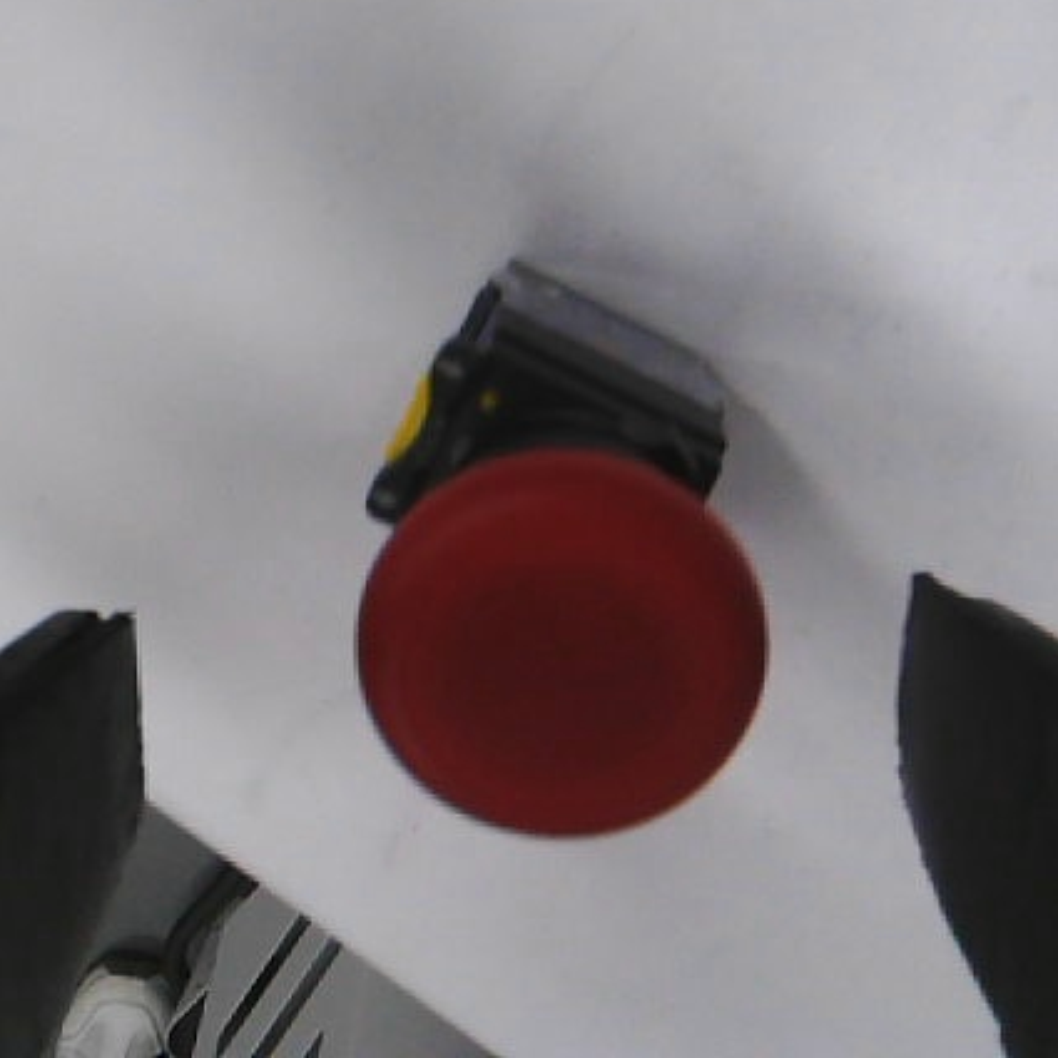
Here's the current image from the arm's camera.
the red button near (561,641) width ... 0.038 metres.
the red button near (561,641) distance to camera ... 0.111 metres.
